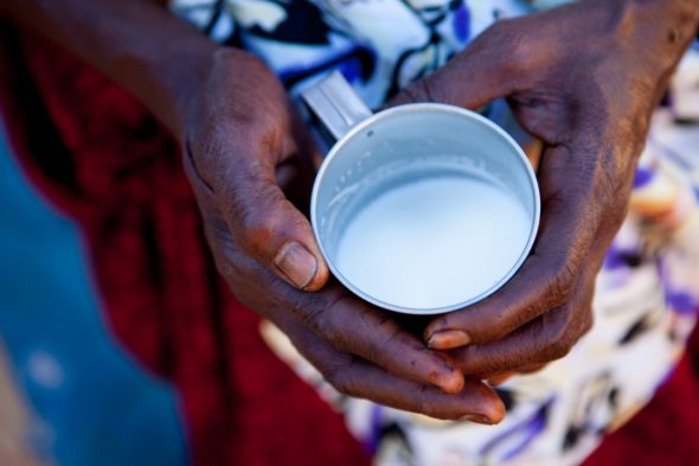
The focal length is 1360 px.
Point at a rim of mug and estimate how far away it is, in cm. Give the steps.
Pixel: (410, 109)
Endpoints: (310, 202), (540, 206)
Span in the image = √((540 − 310)² + (206 − 202)²) = 230 px
Real span ≈ 8.4 cm
Distance from the camera = focal length × real span / span in the image = 1360 × 8.4 / 230 = 49.7 cm
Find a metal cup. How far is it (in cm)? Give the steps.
Pixel: (418, 177)
Endpoints: (302, 96), (513, 274)
Span in the image = √((513 − 302)² + (274 − 96)²) = 276 px
Real span ≈ 10.5 cm
Distance from the camera = focal length × real span / span in the image = 1360 × 10.5 / 276 = 51.7 cm
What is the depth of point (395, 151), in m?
0.528
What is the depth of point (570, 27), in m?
0.557
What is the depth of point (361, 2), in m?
0.586
